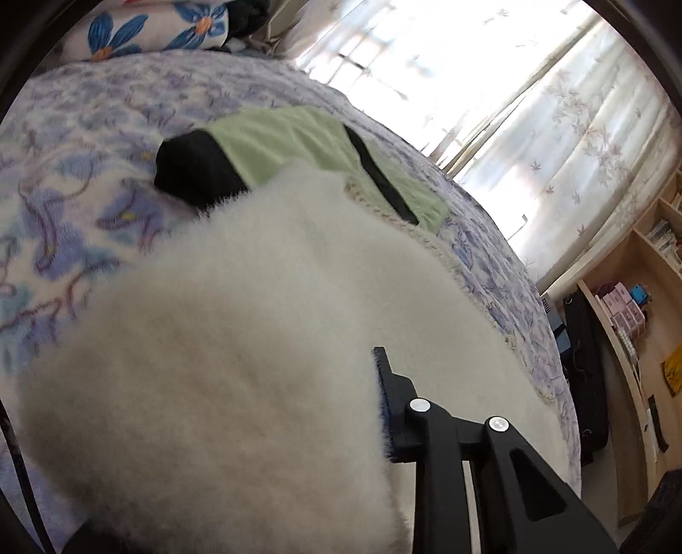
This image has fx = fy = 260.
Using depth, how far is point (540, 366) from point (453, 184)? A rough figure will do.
roughly 789 millimetres

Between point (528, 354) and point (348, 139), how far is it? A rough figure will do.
roughly 534 millimetres

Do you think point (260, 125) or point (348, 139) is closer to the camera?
point (260, 125)

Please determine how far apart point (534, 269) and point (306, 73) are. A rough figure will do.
roughly 1512 millimetres

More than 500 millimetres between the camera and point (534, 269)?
yes

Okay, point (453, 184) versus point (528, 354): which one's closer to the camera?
point (528, 354)

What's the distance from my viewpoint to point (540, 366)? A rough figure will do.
roughly 446 millimetres

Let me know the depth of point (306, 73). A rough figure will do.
roughly 976 millimetres

